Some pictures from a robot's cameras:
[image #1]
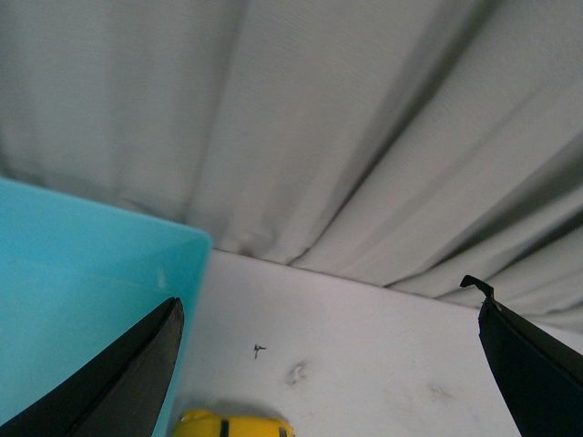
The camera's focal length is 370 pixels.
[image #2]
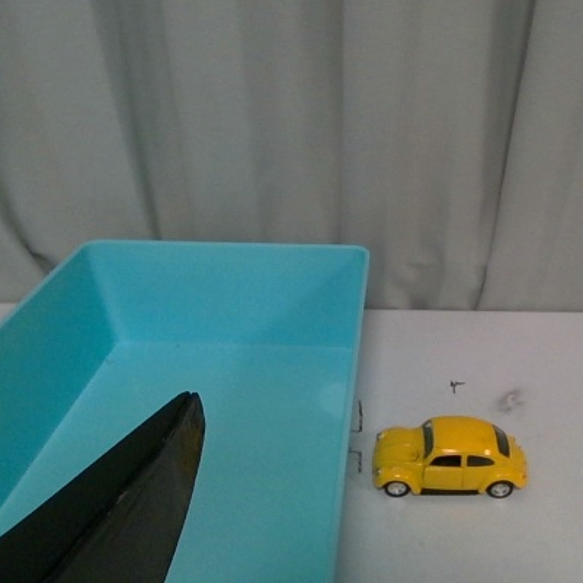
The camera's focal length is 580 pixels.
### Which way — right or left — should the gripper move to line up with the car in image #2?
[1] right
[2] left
1

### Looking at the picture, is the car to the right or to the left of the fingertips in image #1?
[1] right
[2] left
2

